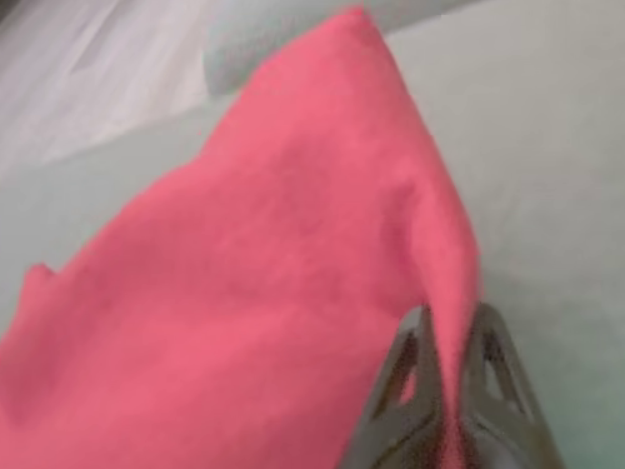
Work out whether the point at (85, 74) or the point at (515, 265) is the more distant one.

point at (85, 74)

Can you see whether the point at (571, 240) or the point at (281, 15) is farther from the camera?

point at (281, 15)

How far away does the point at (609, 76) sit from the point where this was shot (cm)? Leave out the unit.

20.7

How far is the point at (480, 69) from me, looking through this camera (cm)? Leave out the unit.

25.2

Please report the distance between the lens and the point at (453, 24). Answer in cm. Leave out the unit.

29.9

